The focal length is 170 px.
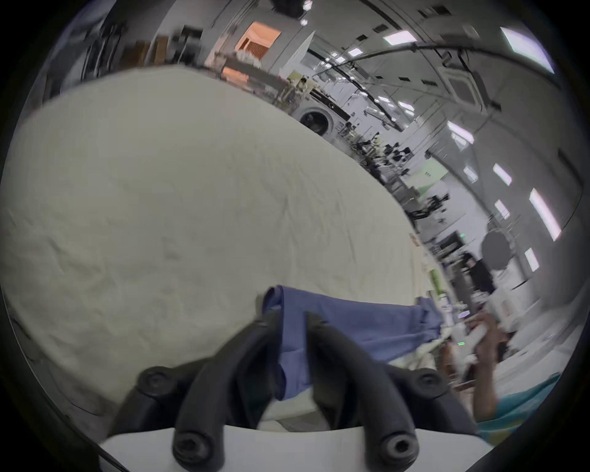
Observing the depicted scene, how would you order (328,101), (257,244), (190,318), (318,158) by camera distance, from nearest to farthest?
(190,318) → (257,244) → (318,158) → (328,101)

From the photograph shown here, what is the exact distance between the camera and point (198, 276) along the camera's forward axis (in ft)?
0.499

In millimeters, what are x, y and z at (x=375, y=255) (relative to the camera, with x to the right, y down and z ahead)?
(215, 51, 434)

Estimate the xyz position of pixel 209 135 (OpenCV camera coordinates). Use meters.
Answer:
(-0.179, -0.210, 0.296)

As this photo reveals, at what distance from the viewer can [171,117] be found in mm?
255

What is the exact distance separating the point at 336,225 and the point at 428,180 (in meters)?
5.927

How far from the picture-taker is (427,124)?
4662mm

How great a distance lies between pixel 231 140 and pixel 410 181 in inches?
248.40

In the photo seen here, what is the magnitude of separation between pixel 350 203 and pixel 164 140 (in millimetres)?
510

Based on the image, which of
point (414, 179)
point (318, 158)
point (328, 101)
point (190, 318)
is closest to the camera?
point (190, 318)

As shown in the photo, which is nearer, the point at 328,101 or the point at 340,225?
the point at 340,225

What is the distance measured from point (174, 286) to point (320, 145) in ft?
2.762

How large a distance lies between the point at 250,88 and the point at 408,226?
538.1cm

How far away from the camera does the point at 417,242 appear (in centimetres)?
98.0

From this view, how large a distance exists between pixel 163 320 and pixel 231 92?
903 millimetres

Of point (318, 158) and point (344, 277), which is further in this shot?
point (318, 158)

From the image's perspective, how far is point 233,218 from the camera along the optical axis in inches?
8.67

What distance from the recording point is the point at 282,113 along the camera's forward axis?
80.2 centimetres

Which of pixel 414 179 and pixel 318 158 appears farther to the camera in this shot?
pixel 414 179

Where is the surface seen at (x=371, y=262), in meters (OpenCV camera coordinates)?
(0.186, 0.064, 0.396)

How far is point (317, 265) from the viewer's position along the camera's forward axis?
272 mm

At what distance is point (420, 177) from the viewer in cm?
458.3

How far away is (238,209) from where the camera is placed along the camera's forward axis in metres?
0.236
